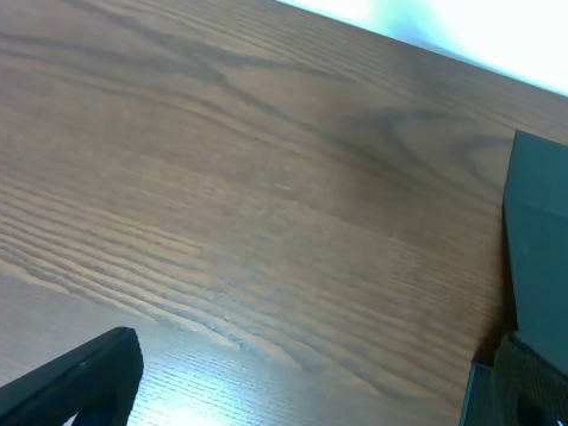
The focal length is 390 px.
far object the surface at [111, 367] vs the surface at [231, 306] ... The surface at [231, 306].
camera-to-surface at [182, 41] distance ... 0.415 meters.
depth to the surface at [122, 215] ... 0.376 meters.
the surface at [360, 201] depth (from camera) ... 0.377 meters.
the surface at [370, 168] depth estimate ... 0.384 meters.
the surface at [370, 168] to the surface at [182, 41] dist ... 0.239 meters.
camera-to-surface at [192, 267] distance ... 0.366 meters.
